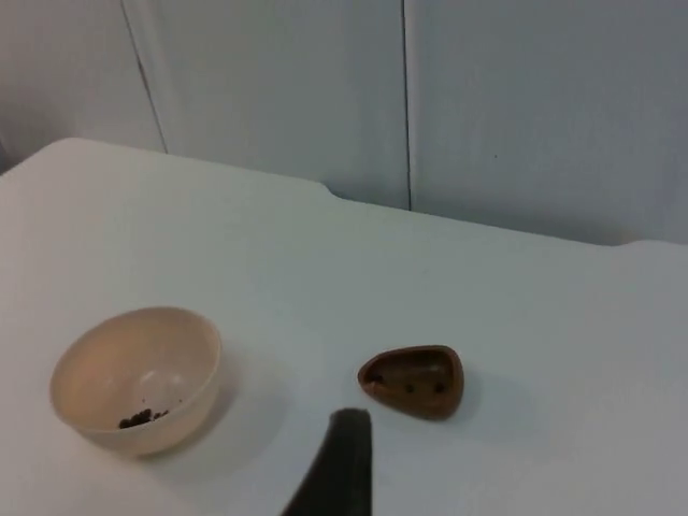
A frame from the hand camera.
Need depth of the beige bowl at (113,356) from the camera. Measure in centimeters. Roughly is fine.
About 62 centimeters.
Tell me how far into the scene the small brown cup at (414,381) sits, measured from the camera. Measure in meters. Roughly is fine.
0.59 meters, roughly.
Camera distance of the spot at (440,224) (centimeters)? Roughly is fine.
Depth: 81 centimeters.
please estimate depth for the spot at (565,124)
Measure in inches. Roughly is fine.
28 inches.
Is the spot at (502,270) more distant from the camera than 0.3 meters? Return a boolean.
true
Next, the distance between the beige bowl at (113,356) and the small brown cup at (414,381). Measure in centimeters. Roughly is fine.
Best guess: 28 centimeters.
